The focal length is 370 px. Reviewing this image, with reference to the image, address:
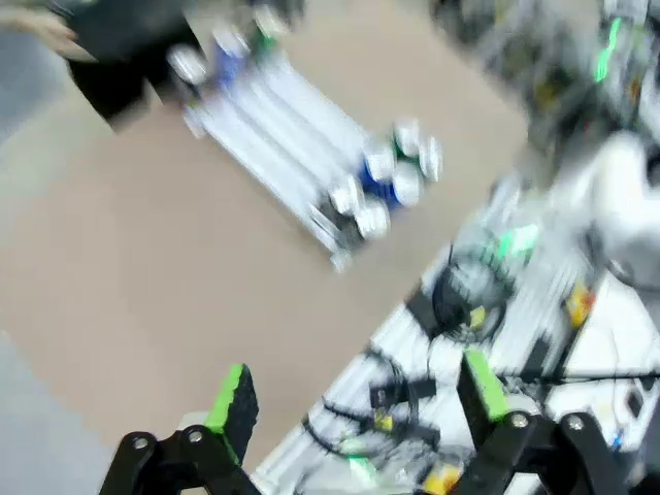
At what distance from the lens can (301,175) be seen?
0.637 metres

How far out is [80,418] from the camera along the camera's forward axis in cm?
45.8

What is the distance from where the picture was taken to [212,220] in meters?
0.584

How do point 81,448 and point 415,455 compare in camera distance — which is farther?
point 81,448

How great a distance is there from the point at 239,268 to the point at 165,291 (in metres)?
0.124

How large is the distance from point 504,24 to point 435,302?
2.046 meters

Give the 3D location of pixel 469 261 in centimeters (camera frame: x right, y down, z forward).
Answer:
(34.1, 2.4, 86.2)

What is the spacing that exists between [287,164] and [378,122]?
0.219 m

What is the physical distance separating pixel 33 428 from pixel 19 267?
1.053m

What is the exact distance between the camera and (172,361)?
0.520 metres

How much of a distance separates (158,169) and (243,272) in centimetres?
23.1

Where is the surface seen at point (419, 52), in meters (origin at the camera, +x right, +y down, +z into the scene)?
(0.221, -0.490, 0.810)

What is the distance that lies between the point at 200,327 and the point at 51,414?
1115mm

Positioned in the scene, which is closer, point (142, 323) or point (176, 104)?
point (142, 323)

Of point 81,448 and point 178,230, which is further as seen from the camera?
point 81,448

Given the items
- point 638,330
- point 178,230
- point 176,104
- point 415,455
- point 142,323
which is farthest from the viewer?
point 638,330

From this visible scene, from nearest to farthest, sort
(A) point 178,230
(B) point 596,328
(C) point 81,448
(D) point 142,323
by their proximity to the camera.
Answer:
(D) point 142,323, (A) point 178,230, (B) point 596,328, (C) point 81,448

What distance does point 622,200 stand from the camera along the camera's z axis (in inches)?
21.79

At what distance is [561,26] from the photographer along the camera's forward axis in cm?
161.8

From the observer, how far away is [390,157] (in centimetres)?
52.9

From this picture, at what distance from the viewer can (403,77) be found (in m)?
0.768

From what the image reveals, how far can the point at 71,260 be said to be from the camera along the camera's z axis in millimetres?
505

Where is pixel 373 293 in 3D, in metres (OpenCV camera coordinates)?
(0.076, 0.071, 0.628)
